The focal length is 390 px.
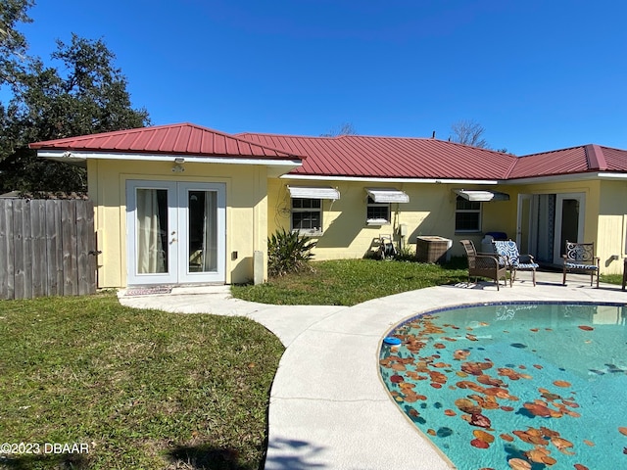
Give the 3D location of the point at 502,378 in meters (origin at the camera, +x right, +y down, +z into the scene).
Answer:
(2.69, 2.05, 5.55)

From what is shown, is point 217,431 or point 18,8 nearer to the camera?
point 217,431

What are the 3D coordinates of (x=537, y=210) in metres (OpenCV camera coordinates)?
(9.73, -1.09, 16.89)

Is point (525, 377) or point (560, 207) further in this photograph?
point (560, 207)

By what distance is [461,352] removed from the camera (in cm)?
659

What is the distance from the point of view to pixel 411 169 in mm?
16953

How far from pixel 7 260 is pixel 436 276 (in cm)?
1152

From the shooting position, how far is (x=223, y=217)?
10469 millimetres

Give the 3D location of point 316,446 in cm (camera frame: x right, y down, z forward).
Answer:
(3, 192, 352)

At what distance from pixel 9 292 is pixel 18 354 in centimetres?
418

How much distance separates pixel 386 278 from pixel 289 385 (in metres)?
7.75

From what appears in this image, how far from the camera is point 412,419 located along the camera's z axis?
4461 millimetres

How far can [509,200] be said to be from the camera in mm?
17562

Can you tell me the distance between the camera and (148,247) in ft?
33.2

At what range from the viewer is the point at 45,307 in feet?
26.3

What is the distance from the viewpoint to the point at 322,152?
18.1 meters

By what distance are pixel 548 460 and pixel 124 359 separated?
17.2ft

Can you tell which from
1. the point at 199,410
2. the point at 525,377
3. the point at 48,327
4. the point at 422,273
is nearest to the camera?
the point at 199,410

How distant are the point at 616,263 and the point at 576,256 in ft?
6.23

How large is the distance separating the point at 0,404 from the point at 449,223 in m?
16.2

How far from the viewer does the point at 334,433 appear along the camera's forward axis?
3742 millimetres

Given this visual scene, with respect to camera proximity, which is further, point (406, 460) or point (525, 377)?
point (525, 377)

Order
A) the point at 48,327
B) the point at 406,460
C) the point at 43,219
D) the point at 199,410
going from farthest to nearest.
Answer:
the point at 43,219 > the point at 48,327 > the point at 199,410 > the point at 406,460
